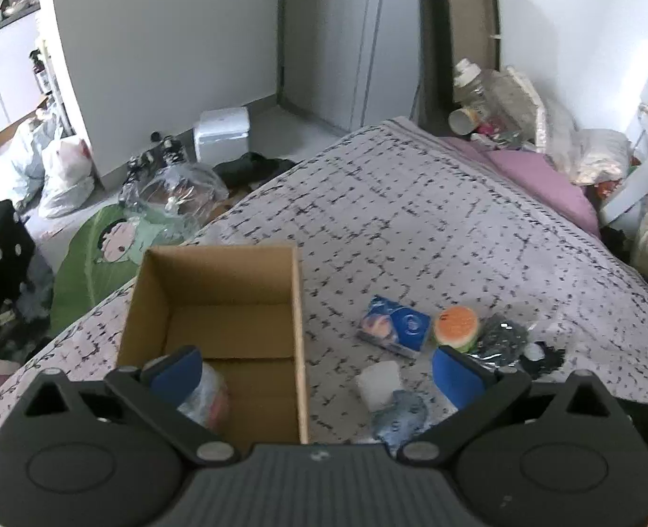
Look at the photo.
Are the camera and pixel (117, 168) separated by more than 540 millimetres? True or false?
true
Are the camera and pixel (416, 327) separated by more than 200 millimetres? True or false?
true
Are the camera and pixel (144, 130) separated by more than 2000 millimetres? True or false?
false
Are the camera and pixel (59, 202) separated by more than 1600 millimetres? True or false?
false
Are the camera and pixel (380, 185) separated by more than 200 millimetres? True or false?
true
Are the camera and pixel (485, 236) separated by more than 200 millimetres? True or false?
true
